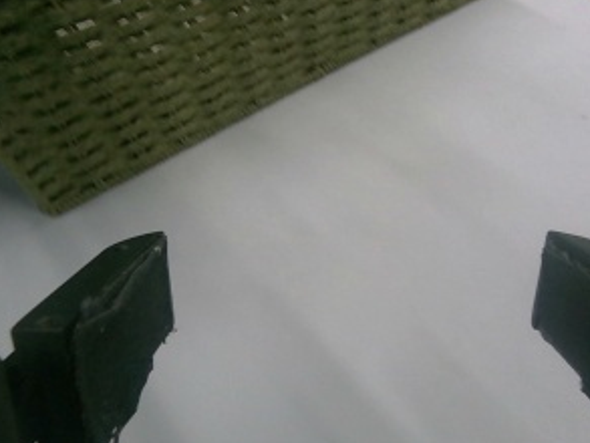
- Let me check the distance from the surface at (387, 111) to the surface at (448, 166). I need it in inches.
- 2.2 inches
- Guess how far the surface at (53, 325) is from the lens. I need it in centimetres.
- Its depth is about 6.3 centimetres.
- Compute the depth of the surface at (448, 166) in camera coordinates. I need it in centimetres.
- I'd say 25.1 centimetres.
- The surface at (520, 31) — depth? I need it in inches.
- About 12.6 inches.
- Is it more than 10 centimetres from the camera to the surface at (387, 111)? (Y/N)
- Y.
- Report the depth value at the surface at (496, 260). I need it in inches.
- Close to 8.4 inches.
